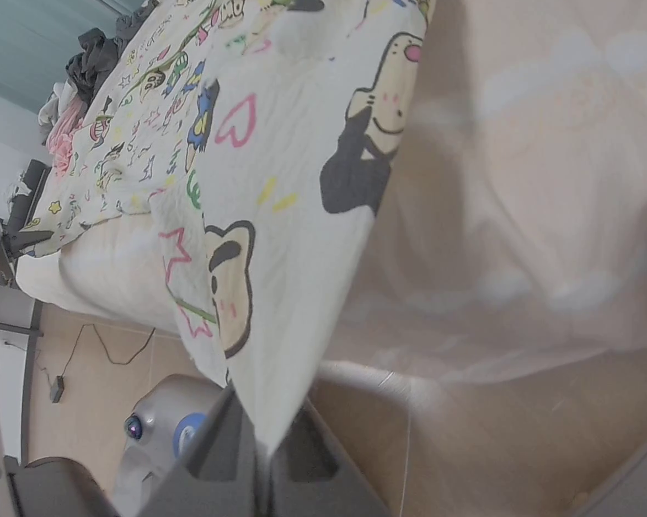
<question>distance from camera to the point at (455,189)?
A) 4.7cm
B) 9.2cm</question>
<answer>B)</answer>
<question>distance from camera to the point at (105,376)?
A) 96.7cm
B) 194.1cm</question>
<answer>A)</answer>
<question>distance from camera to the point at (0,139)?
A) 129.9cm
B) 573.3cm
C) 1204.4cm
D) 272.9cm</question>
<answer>A)</answer>
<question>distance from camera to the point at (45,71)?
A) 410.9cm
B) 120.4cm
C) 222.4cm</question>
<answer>B)</answer>
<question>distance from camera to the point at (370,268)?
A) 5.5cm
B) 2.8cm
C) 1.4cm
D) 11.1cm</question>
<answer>D)</answer>
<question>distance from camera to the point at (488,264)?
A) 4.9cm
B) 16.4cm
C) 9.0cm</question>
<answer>C)</answer>
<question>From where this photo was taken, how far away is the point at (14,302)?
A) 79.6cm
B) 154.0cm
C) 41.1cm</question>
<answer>B)</answer>
